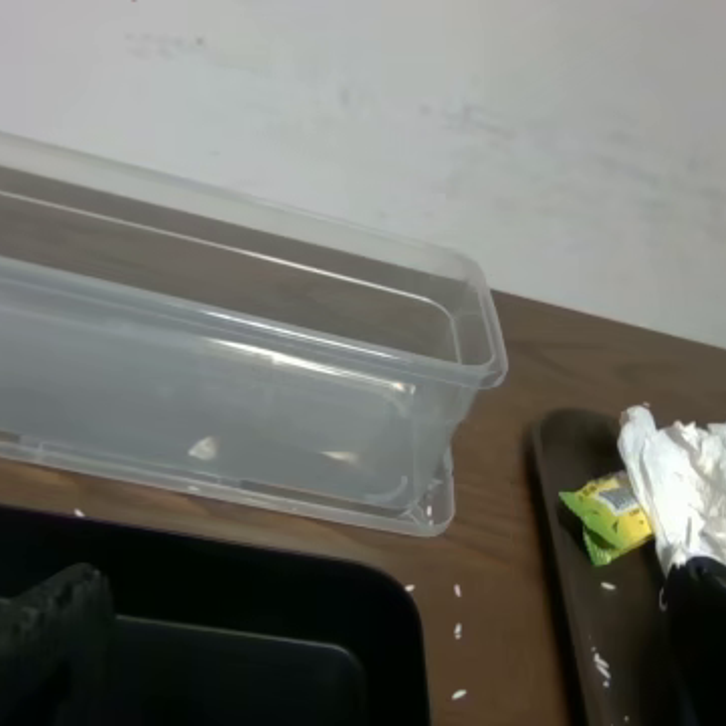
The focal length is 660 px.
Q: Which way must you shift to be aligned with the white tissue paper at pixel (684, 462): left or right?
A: right
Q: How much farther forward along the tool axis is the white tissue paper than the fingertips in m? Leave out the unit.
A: 0.235
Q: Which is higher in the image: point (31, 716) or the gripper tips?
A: the gripper tips
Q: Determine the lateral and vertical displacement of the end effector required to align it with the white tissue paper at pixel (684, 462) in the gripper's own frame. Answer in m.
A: right 0.168; down 0.139
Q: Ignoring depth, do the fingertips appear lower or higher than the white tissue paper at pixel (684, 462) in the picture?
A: lower
